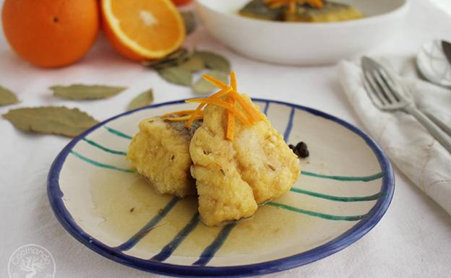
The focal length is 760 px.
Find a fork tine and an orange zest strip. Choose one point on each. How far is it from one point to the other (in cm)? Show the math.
Fork tine: pixel (384, 87), depth ≈ 62.5 cm
Orange zest strip: pixel (223, 106), depth ≈ 44.6 cm
Gap in the image plane ≈ 13.5 cm
Depth gap = 62.5 − 44.6 = 17.9 cm
Distance = √(gap in the image plane² + depth gap²) = √(13.5² + 17.9²) = 22.4 cm
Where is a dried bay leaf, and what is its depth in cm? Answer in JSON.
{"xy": [50, 120], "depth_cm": 58.7}
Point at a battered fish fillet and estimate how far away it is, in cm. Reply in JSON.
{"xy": [238, 167], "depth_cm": 44.4}
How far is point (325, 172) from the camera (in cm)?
49.1
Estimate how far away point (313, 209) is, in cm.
45.1
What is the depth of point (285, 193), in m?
0.47
